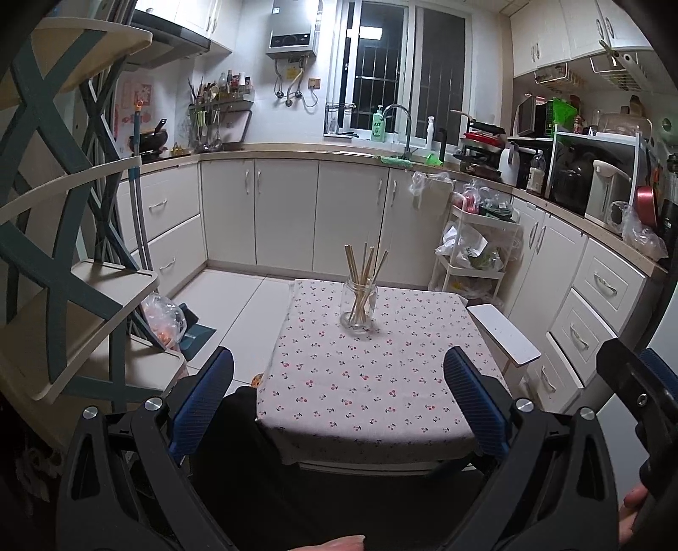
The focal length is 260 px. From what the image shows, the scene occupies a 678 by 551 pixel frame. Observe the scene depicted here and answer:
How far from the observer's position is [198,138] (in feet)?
5.248

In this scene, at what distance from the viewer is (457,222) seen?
47.31 inches

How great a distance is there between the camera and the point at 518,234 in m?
1.131

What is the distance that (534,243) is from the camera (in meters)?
1.009

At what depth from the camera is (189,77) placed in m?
1.359

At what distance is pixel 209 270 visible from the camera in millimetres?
1665

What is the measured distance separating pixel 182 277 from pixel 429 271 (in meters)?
1.497

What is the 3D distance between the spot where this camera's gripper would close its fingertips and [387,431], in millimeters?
345

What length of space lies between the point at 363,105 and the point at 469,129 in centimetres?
81.9

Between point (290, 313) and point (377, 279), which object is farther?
point (377, 279)

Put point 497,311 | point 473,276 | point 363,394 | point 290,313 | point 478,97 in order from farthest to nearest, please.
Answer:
point 478,97 > point 473,276 > point 497,311 > point 290,313 > point 363,394

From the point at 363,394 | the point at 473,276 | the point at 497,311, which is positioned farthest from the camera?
the point at 473,276

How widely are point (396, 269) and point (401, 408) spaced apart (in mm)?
1178

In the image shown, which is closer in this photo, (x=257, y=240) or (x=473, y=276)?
(x=473, y=276)

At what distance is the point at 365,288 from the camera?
0.599m

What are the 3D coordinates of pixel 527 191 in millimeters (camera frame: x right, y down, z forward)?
(1060, -467, 1113)

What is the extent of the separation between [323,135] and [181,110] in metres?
1.194

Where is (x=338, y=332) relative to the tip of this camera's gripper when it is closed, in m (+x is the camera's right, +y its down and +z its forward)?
(0.003, 0.100, 0.483)

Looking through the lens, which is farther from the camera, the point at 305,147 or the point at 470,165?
the point at 305,147

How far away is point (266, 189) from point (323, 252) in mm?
501

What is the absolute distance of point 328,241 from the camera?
1.516 metres

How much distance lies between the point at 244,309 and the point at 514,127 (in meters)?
2.235

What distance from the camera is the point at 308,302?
27.79 inches

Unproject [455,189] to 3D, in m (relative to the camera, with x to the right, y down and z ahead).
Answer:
(0.612, -0.444, 1.199)

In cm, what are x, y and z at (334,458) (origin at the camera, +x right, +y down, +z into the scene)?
(-0.5, 33.0, 38.9)

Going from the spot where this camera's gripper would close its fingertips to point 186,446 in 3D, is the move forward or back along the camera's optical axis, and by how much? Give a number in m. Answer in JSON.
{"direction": "back", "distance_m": 0.070}

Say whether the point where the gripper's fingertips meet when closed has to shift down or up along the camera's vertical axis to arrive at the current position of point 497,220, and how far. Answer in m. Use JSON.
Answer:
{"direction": "up", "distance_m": 0.301}
